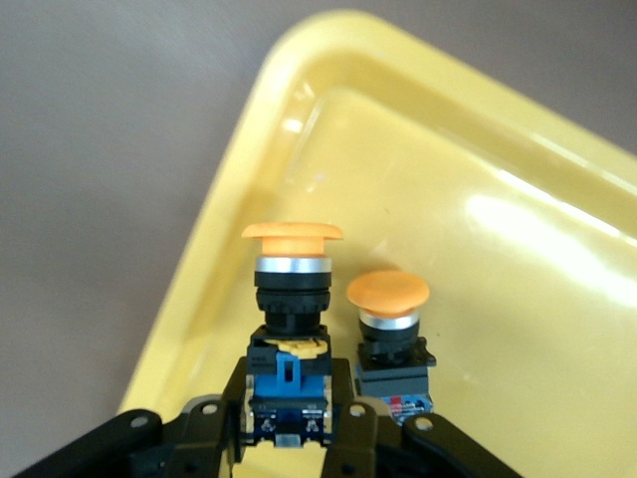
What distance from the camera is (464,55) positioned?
0.180 meters

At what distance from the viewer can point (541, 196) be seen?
0.195 metres

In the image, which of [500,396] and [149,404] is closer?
[149,404]

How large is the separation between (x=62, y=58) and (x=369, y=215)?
6.53 inches

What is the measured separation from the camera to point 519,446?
0.743 feet

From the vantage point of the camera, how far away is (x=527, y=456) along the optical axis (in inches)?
8.97

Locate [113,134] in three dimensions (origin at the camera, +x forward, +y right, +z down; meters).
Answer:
(0.188, -0.102, -0.052)

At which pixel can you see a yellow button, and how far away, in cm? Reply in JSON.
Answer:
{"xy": [292, 299], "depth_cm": 13.8}

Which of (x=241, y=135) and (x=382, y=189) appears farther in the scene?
(x=382, y=189)

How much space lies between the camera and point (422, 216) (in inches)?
7.76

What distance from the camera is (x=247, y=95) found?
0.605ft

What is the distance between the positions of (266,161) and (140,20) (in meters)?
0.090

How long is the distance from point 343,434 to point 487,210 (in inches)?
5.47

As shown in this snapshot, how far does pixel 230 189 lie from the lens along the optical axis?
16.7 cm

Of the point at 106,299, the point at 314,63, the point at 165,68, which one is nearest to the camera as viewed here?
the point at 314,63

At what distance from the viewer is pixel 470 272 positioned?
203 mm

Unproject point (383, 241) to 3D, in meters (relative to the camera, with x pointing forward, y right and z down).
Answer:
(0.200, 0.032, 0.000)

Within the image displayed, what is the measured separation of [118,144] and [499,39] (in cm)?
19.0
